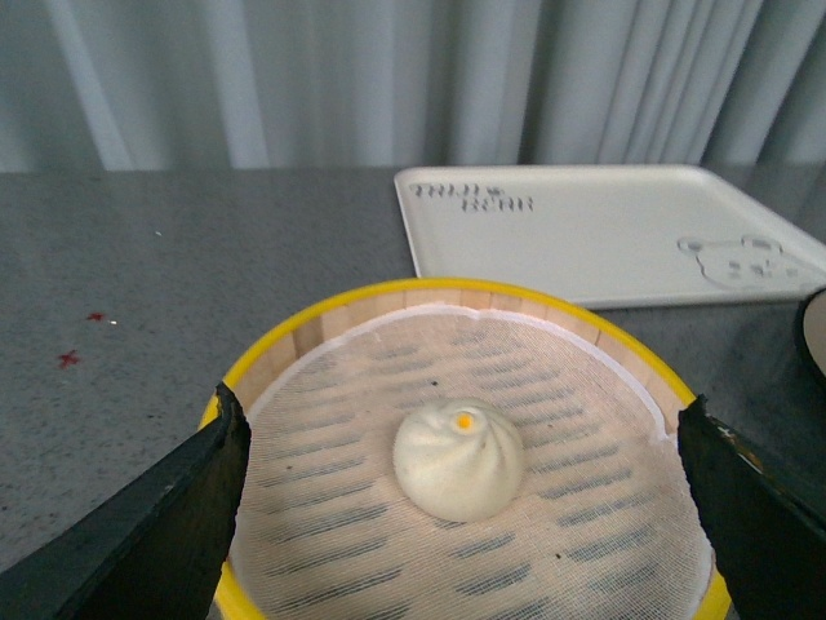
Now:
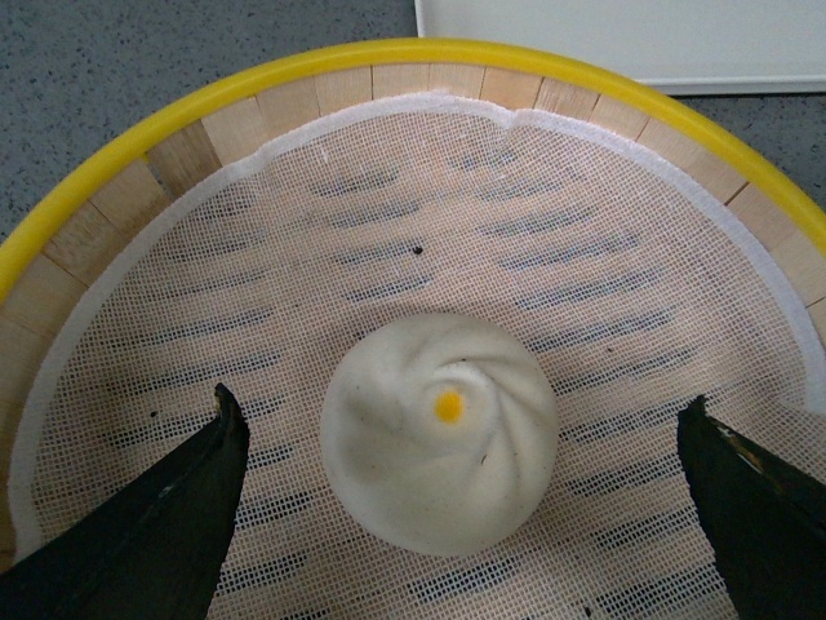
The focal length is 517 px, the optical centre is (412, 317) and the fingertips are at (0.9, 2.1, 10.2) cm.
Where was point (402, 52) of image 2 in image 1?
[420, 283]
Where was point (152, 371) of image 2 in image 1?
[288, 446]
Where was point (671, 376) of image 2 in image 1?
[588, 438]
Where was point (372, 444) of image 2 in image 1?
[427, 445]
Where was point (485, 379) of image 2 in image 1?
[480, 411]
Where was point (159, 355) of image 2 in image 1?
[290, 439]
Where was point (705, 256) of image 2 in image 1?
[594, 375]
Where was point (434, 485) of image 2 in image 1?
[460, 459]
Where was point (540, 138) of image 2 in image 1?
[495, 324]
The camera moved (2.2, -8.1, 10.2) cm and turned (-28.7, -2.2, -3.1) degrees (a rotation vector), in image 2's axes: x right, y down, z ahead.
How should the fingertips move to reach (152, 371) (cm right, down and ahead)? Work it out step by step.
Same point in image 1: (288, 446)
Lens distortion: small
Without the rotation = (288, 446) rotated by (28.7, 2.2, 3.1) degrees = (309, 175)
Disparity in y = 175 - 371 = -196 px
Pixels from centre = 175 - 317 = -142 px
Depth = (focal length * move down - pixels from centre * move ahead) / disparity = (517 * (-8.1) - (-142) * 10.2) / (-196) = (-4187.7 - (-1448.4)) / (-196) = -2739.3 / (-196) = 14.0 cm
Right of the camera = (x - centre x) * depth / focal length = (152 - 412) * 14.0 / 517 = -7.0 cm
Down from the camera = (y - centre y) * depth / focal length = (371 - 317) * 14.0 / 517 = 1.5 cm
Offset = (right, down, depth) - fingertips = (-7.0, 1.5, 14.0) - (0.9, 2.1, 10.2) = (-7.9, -0.6, 3.8) cm
Is that point where the fingertips would close? no
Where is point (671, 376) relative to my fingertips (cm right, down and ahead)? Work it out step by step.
Same point in image 1: (588, 438)
Lens distortion: small
Without the rotation = (588, 438) rotated by (28.7, 2.2, 3.1) degrees = (612, 184)
Disparity in y = 184 - 376 = -192 px
Pixels from centre = 184 - 317 = -133 px
Depth = (focal length * move down - pixels from centre * move ahead) / disparity = (517 * (-8.1) - (-133) * 10.2) / (-192) = (-4187.7 - (-1356.6)) / (-192) = -2831.1 / (-192) = 14.7 cm
Right of the camera = (x - centre x) * depth / focal length = (671 - 412) * 14.7 / 517 = 7.4 cm
Down from the camera = (y - centre y) * depth / focal length = (376 - 317) * 14.7 / 517 = 1.7 cm
Offset = (right, down, depth) - fingertips = (7.4, 1.7, 14.7) - (0.9, 2.1, 10.2) = (6.5, -0.4, 4.5) cm
Is that point where the fingertips would close? no
